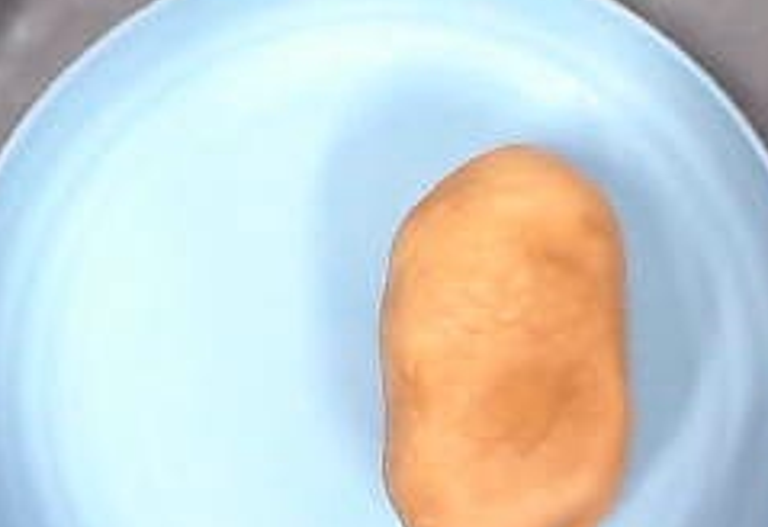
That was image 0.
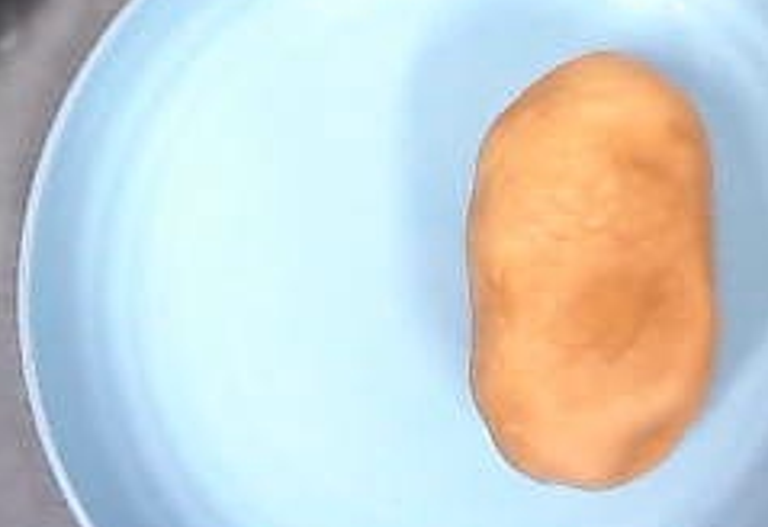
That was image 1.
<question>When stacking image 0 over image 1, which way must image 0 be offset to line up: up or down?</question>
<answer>up</answer>
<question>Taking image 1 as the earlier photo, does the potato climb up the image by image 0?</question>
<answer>no</answer>
